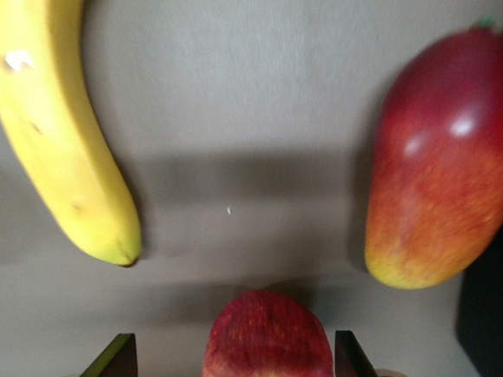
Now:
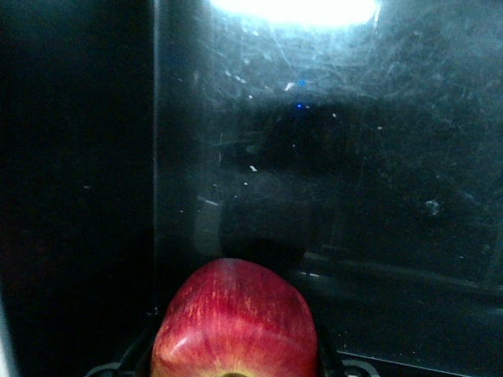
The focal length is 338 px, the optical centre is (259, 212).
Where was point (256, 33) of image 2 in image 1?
out of view
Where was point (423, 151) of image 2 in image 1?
out of view
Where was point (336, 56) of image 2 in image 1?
out of view
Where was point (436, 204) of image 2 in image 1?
out of view
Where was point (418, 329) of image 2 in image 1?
out of view
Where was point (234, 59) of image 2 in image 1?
out of view
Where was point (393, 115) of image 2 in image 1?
out of view
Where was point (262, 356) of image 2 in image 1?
moved
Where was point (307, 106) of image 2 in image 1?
out of view
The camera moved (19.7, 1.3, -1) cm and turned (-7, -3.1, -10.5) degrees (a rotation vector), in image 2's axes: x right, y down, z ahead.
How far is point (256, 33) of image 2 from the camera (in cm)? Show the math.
Match in image 1: out of view, so can't triangulate
Depth by eye: about 15.4 cm
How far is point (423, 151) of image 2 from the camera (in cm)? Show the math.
Match in image 1: out of view, so can't triangulate
Depth by eye: about 16.5 cm
